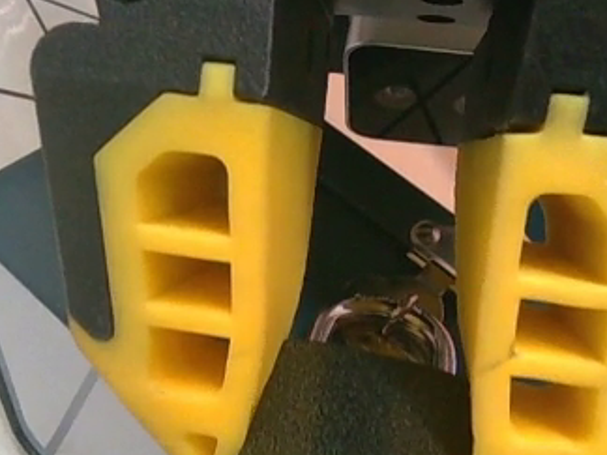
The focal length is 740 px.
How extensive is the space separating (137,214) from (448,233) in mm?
88

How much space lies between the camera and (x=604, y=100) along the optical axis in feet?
0.234

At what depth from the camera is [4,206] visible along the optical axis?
0.149 m

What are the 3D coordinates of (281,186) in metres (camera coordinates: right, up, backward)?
(-0.003, 0.005, -0.091)

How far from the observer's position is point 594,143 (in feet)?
0.239

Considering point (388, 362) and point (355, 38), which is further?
point (355, 38)

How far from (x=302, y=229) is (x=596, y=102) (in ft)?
0.164

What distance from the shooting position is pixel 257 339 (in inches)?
3.55

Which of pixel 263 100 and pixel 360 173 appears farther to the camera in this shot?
pixel 360 173

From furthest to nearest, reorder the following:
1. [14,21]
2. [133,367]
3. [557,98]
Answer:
[14,21] > [133,367] > [557,98]

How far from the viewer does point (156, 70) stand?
7.7cm

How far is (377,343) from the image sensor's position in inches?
5.11

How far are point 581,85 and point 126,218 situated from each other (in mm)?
50

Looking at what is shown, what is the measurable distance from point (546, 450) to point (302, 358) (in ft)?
0.118

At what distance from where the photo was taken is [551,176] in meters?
0.075

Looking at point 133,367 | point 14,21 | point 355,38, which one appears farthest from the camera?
point 14,21

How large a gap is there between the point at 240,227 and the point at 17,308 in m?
0.088

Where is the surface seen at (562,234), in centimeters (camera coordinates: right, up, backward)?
(2.9, -0.1, -8.3)

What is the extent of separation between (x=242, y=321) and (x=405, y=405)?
28 millimetres

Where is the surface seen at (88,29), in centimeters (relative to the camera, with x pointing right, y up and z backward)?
(-2.2, 2.0, -7.7)

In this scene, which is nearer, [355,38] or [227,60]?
[227,60]

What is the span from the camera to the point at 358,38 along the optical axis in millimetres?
159

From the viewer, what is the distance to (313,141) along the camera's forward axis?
0.362ft
